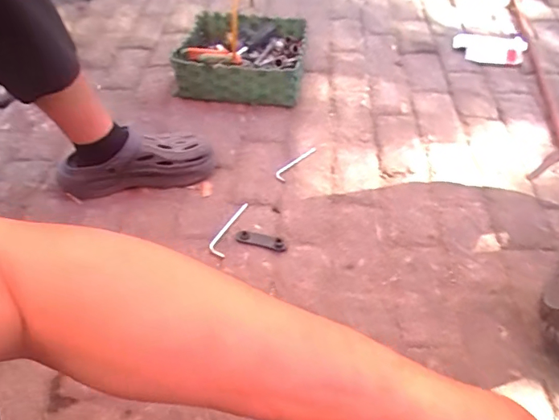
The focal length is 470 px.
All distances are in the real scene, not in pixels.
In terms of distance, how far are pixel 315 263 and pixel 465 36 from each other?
1.001 meters

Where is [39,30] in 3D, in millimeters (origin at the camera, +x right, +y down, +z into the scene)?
(-331, -246, 644)

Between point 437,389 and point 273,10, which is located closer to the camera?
point 437,389

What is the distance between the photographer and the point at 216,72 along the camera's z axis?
3.724 ft

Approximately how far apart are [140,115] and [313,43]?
563 millimetres

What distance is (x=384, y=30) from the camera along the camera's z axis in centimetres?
148.1

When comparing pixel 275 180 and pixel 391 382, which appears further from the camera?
pixel 275 180

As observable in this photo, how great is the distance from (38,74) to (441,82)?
99.0 centimetres

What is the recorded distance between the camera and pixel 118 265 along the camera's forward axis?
0.292 m

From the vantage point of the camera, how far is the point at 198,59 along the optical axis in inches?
44.10

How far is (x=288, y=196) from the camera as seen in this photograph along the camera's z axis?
960mm

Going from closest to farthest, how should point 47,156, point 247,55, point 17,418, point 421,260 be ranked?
point 17,418
point 421,260
point 47,156
point 247,55

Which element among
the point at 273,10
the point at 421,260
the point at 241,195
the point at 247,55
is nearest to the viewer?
the point at 421,260

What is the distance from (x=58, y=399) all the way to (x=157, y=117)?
0.688m

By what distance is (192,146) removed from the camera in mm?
971

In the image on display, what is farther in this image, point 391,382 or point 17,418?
point 17,418

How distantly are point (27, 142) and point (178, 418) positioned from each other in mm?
798

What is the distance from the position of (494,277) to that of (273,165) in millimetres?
492

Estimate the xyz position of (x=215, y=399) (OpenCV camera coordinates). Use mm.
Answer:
(-41, 121, 300)

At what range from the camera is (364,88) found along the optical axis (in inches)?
48.85

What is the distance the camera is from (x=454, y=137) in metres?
1.097

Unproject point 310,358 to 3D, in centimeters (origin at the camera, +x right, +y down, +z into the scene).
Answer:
(1.8, 8.8, 27.9)

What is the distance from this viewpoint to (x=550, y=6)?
5.206 ft
